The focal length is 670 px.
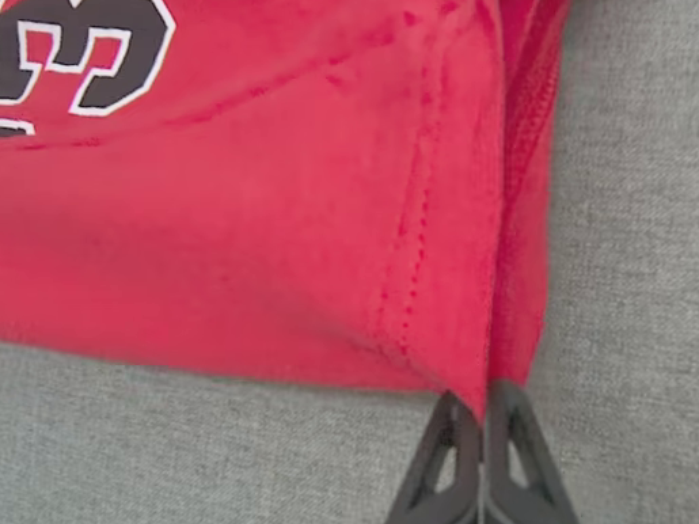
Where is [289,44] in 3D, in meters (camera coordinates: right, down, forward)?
(-0.014, -0.055, 0.184)

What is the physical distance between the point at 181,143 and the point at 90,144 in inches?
1.25

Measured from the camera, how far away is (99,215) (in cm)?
17.9

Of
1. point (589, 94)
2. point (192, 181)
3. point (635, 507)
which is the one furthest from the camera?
point (192, 181)

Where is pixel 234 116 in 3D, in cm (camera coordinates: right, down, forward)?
(-2.7, -3.5, 17.3)

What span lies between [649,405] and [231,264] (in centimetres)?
9.5

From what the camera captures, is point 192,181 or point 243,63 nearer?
point 192,181

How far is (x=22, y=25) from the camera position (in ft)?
0.81

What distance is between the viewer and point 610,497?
0.12 meters

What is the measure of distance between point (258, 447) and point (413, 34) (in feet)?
0.32

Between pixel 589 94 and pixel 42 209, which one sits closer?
pixel 589 94

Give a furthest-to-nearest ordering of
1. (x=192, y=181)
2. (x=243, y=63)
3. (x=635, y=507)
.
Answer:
(x=243, y=63) → (x=192, y=181) → (x=635, y=507)

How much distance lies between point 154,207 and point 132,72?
0.06 m

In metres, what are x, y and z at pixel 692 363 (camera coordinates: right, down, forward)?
(0.064, 0.018, 0.115)

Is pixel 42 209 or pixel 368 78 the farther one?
pixel 42 209

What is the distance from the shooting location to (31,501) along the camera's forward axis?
0.19 metres

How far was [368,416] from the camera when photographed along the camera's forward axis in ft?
0.47

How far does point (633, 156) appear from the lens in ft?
0.44

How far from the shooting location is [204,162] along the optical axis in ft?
0.55

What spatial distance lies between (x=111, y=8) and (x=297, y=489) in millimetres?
159

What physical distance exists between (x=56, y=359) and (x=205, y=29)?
10.0 centimetres

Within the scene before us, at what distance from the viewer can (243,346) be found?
0.16m

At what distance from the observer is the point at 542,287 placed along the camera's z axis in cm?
13.0
